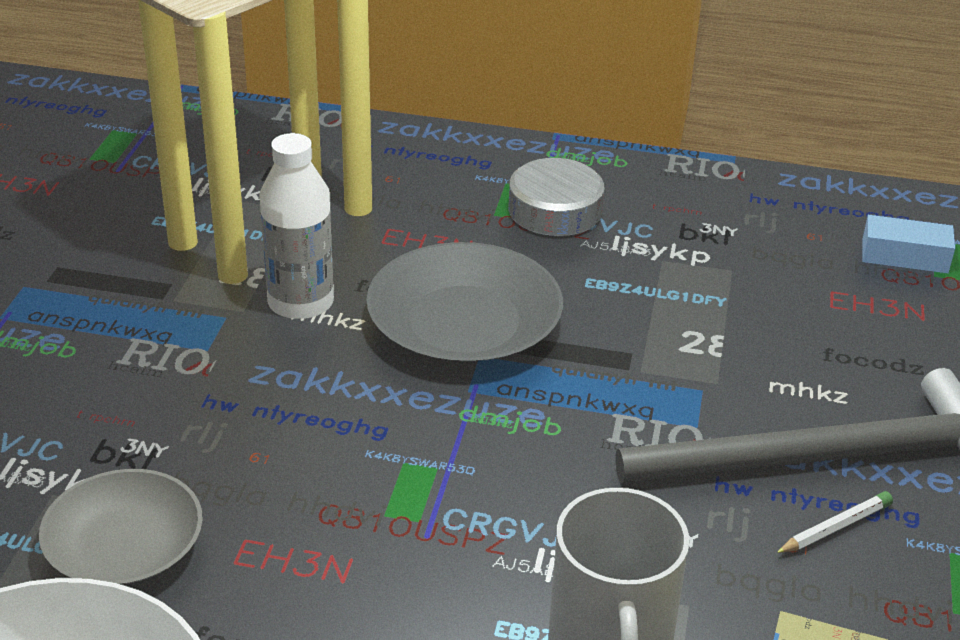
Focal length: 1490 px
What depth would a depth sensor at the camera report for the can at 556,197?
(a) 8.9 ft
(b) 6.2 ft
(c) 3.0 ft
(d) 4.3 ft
d
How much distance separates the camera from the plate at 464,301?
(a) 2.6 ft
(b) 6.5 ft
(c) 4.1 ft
c
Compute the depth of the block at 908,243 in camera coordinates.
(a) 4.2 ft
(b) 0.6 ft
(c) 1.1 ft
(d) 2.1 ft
a
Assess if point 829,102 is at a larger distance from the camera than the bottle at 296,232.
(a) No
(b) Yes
b
